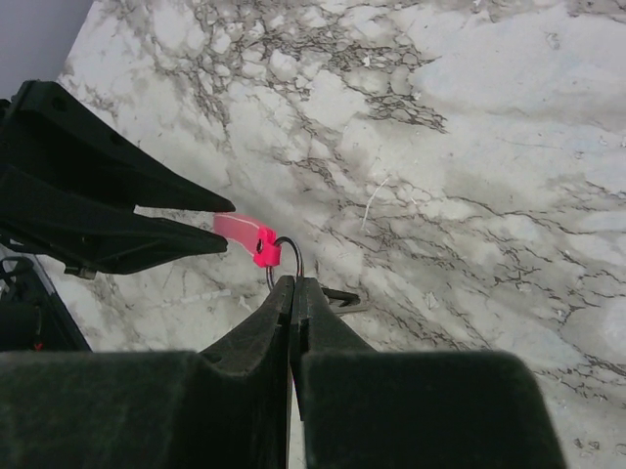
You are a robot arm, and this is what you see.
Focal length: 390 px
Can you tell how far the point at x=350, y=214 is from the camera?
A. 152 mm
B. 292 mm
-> B.
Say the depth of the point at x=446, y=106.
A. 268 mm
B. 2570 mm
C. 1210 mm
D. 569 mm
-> A.
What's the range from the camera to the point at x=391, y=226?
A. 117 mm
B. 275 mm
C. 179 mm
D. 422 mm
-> B.
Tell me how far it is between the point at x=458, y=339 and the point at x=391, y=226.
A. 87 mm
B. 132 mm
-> A.
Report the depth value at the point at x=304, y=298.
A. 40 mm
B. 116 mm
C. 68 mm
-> B.
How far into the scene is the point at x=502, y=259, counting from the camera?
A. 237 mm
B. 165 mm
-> A.
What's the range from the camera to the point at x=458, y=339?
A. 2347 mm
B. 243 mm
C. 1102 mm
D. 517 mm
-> B.
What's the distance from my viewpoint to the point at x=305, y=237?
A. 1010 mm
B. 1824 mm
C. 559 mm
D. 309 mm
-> D.
